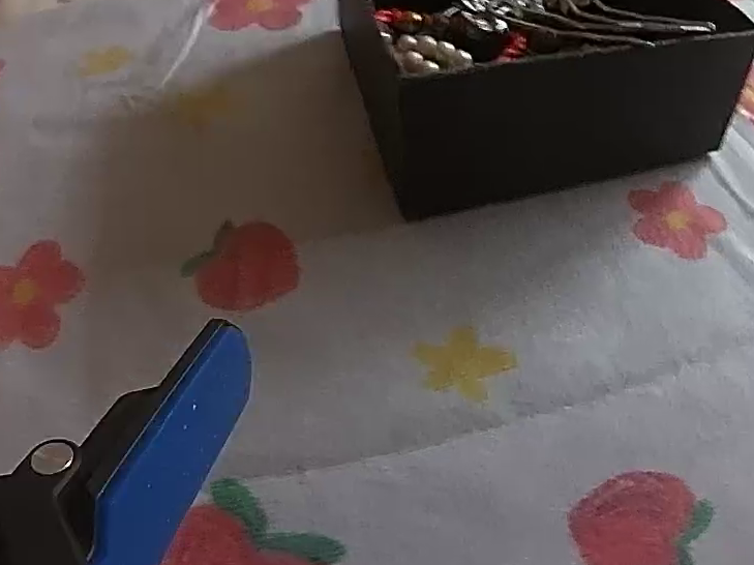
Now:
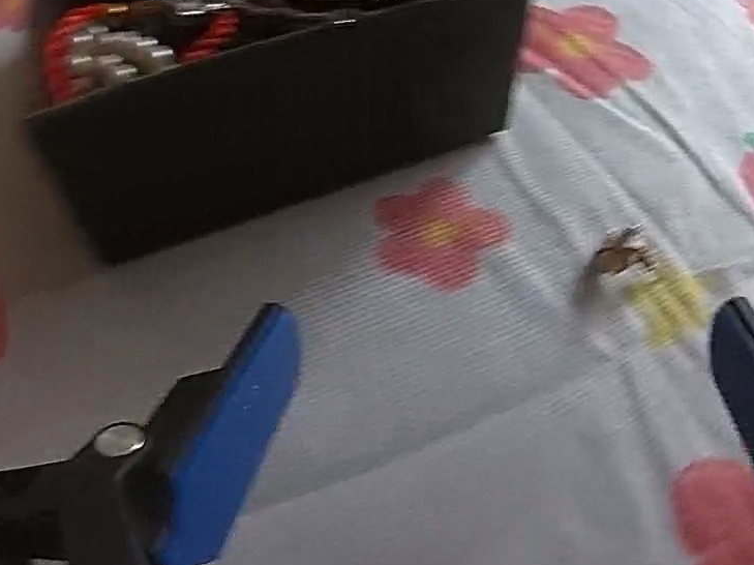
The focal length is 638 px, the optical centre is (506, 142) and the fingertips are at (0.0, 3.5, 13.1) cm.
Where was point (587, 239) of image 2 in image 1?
out of view
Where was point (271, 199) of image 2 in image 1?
[553, 180]
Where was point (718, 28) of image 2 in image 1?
out of view
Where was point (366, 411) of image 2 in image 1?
[637, 340]
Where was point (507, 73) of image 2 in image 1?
[732, 105]
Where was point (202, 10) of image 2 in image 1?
[496, 27]
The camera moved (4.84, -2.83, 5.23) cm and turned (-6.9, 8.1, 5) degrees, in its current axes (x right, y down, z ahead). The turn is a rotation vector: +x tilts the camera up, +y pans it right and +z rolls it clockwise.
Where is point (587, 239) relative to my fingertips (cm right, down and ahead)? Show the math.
Match in image 1: out of view, so can't triangulate
Depth by eye ~ 17.7 cm
Right of the camera = (x - centre x) * depth / focal length = (587 - 506) * 17.7 / 638 = 2.2 cm
Down from the camera = (y - centre y) * depth / focal length = (239 - 142) * 17.7 / 638 = 2.7 cm
From the fingertips = (right, down, depth) - fingertips = (2.2, 2.7, 17.7) - (0.0, 3.5, 13.1) = (2.2, -0.8, 4.6) cm
Would the fingertips close on that exact spot? no
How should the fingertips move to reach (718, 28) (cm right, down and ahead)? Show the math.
Match in image 1: out of view, so can't triangulate
Depth by eye ~ 26.2 cm
Right of the camera ~ 9.1 cm
Down from the camera ~ -4.9 cm
From the fingertips = (right, down, depth) - fingertips = (9.1, -4.9, 26.2) - (0.0, 3.5, 13.1) = (9.1, -8.4, 13.1) cm
Would the fingertips close on that exact spot? no
